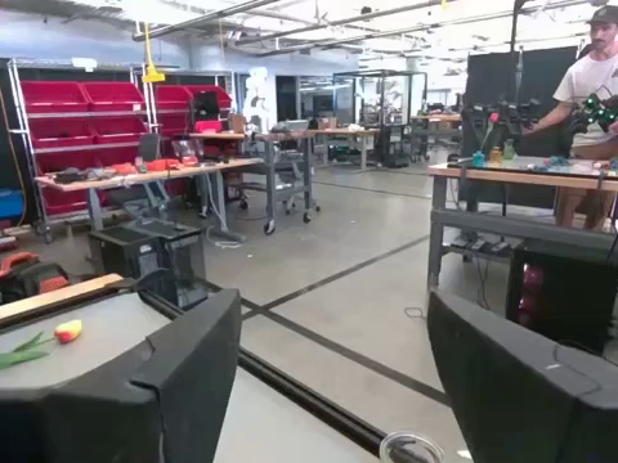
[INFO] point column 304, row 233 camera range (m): 4.04
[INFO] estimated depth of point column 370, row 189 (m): 5.58
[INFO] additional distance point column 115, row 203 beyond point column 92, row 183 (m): 0.88
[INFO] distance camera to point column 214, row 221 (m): 4.25
